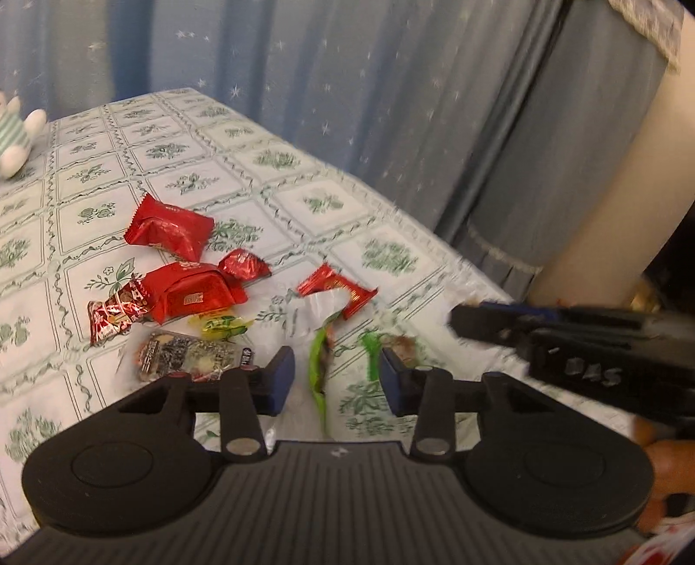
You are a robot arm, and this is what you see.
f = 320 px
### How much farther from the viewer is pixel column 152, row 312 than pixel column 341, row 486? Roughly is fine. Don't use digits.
thirteen centimetres

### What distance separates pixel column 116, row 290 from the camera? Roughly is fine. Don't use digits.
nineteen centimetres

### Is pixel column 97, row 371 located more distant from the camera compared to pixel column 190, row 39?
no

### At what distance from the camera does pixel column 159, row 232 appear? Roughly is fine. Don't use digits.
twenty-one centimetres

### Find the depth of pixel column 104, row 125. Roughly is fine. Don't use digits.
thirty-five centimetres

